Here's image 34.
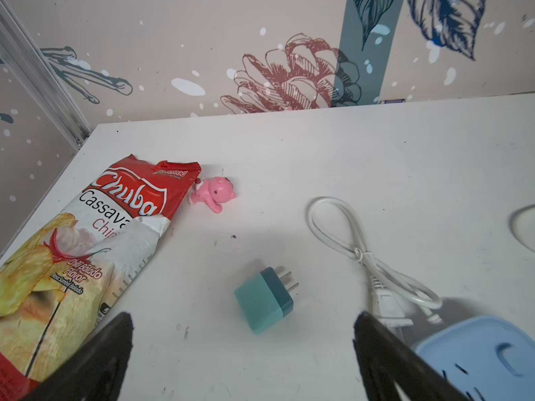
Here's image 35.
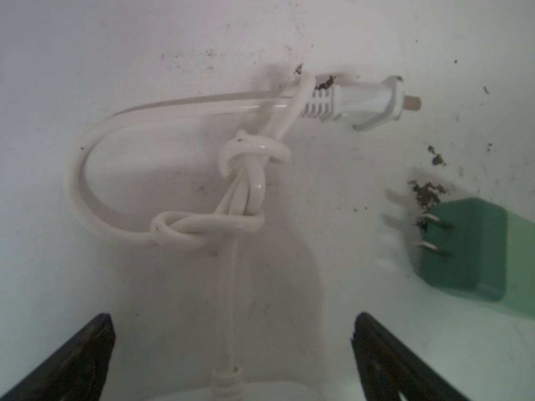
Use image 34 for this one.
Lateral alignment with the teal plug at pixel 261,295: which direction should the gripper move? right
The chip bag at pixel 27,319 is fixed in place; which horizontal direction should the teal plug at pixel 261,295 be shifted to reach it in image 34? left
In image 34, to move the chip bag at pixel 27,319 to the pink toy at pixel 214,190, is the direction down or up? up
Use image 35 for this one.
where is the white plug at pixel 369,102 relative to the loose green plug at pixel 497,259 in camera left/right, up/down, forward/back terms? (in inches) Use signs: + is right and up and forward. -1.9, +2.7, +0.5
